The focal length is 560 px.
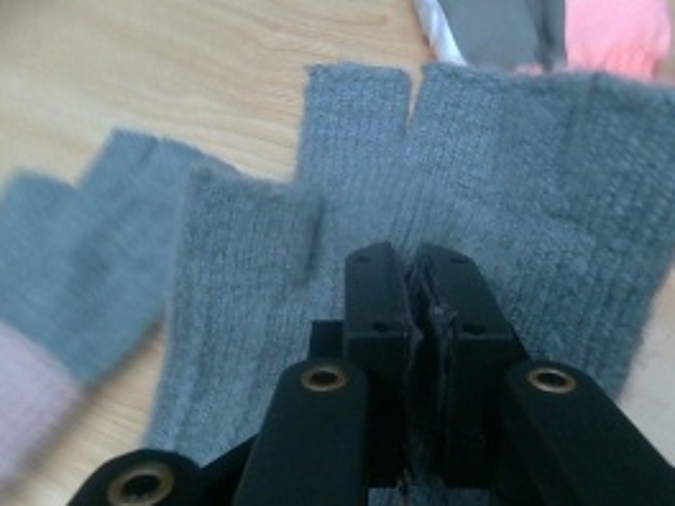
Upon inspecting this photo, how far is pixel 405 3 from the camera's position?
313mm

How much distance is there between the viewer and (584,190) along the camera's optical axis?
0.105 meters

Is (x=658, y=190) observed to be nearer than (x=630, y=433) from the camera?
No

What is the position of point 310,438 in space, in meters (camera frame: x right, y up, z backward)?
(-0.003, -0.020, -0.061)

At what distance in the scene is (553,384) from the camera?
7.2cm

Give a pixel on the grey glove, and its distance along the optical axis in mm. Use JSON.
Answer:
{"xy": [522, 180], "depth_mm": 116}

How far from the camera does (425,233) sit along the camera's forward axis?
0.124 m

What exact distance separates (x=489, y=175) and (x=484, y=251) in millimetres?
18

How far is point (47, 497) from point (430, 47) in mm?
260

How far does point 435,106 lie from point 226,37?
0.678 feet

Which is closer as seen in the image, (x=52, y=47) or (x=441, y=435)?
(x=441, y=435)

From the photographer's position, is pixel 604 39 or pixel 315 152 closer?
pixel 315 152

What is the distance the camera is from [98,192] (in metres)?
0.238

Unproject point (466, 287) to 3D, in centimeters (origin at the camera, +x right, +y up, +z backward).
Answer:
(2.0, -0.5, -8.6)

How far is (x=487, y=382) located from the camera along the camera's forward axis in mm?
75

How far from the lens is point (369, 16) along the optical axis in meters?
0.309

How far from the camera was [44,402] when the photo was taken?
18.3 centimetres

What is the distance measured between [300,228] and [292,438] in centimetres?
7.3
